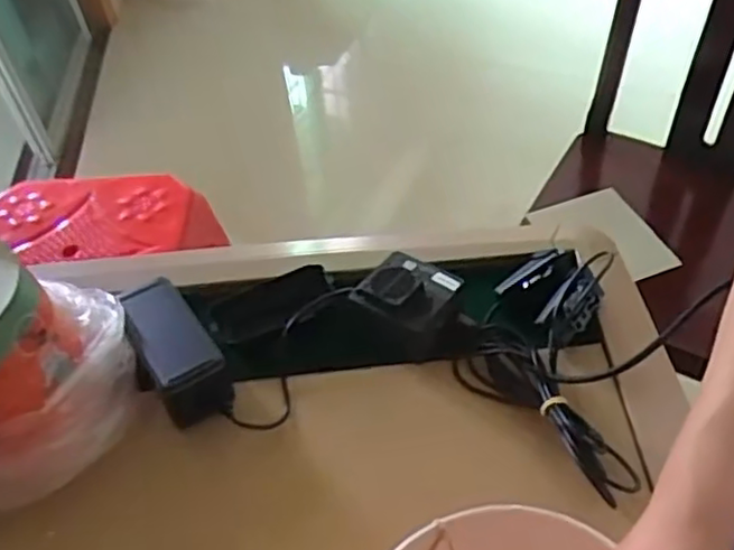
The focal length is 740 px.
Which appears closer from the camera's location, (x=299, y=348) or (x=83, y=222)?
(x=299, y=348)

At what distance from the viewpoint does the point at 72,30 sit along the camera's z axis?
2.59 m

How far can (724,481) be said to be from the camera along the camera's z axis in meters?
0.32

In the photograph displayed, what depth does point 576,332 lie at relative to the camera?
625 millimetres

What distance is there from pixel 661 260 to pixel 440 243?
0.53m

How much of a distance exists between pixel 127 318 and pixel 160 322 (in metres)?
0.03

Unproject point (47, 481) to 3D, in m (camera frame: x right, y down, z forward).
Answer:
(-0.234, 0.152, 0.569)

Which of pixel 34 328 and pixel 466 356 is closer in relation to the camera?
pixel 34 328

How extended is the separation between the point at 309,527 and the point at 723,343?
331 millimetres

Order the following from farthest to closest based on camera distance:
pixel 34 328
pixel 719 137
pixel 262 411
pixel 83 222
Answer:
pixel 719 137 > pixel 83 222 > pixel 262 411 > pixel 34 328

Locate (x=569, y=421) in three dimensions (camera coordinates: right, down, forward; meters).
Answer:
(0.153, 0.110, 0.550)

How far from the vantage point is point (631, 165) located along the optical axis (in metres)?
1.32

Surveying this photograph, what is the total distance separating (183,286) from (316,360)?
160 mm

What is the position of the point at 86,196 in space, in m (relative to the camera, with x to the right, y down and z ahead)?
(-0.394, -0.112, 1.079)

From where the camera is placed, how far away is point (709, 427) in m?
0.33

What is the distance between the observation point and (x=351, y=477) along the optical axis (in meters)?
0.58

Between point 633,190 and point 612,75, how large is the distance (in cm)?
23.1

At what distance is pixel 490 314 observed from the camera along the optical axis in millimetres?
657

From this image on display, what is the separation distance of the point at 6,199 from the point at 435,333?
0.77m

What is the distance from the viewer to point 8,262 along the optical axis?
0.58 metres

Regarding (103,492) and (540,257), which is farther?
(540,257)

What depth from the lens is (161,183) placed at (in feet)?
3.50

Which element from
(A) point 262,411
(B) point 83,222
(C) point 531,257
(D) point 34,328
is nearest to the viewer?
(D) point 34,328
